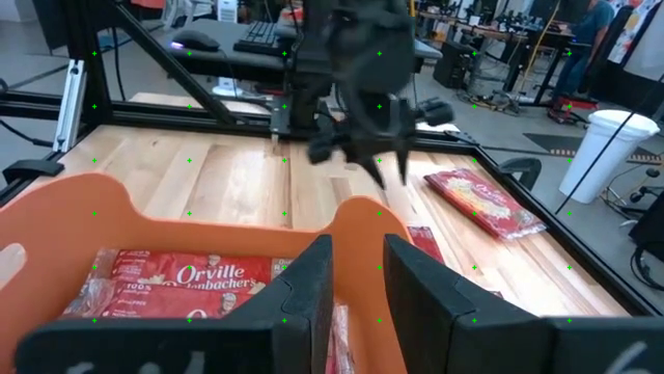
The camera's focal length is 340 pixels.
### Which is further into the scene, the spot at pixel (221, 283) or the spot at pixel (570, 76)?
the spot at pixel (570, 76)

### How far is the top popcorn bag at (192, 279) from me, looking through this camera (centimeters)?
27.1 centimetres

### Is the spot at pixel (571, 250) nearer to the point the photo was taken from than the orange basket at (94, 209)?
no

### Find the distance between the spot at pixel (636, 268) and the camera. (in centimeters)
187.2 centimetres

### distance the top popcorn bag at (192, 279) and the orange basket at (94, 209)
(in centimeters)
9.9 centimetres

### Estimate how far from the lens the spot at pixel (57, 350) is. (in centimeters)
3.5 centimetres

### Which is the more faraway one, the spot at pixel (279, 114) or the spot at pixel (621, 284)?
the spot at pixel (279, 114)

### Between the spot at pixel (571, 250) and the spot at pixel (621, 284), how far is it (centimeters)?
6.7 centimetres

